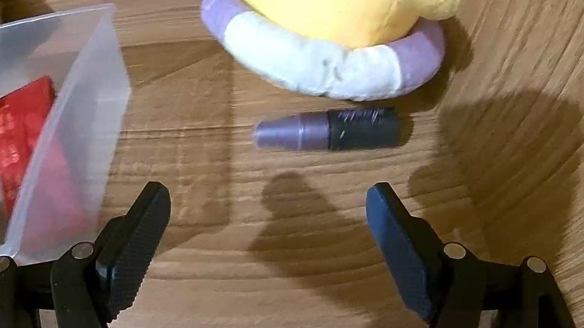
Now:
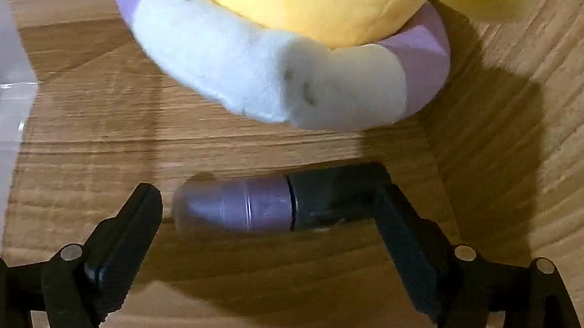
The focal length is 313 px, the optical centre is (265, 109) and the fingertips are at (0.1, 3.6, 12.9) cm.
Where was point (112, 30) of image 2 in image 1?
[192, 49]
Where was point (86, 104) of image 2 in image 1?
[172, 103]
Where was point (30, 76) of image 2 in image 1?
[125, 84]
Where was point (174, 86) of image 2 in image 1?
[243, 89]
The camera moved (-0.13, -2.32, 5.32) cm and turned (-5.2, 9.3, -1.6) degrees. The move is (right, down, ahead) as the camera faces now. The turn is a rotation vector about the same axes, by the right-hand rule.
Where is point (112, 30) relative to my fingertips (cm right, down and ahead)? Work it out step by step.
Match in image 1: (192, 49)
Lens distortion: too large to triangulate
Depth ≈ 19.0 cm
Right of the camera ≈ -10.5 cm
Down from the camera ≈ -5.4 cm
Offset = (right, down, depth) − fingertips = (-10.5, -5.4, 19.0) − (0.1, 3.6, 12.9) = (-10.6, -9.0, 6.1) cm
Between the fingers? no
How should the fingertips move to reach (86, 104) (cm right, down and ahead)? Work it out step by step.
Match in image 1: (172, 103)
Lens distortion: noticeable, but triangulation still works here
Without the rotation = (172, 103) rotated by (5.2, -9.3, 1.6) degrees = (113, 70)
Parallax in y = 70 − 104 = -34 px
Pixels from centre = 70 − 109 = -39 px
Depth = (focal length × move down − pixels from centre × move ahead) / parallax = (313 × (-2.32) − (-39) × 5.32) / (-34) = (-726.16 − (-207.48)) / (-34) = -518.68 / (-34) = 15.3 cm
Right of the camera ≈ -10.0 cm
Down from the camera ≈ -0.3 cm
Offset = (right, down, depth) − fingertips = (-10.0, -0.3, 15.3) − (0.1, 3.6, 12.9) = (-10.1, -3.9, 2.4) cm
Between the fingers? no
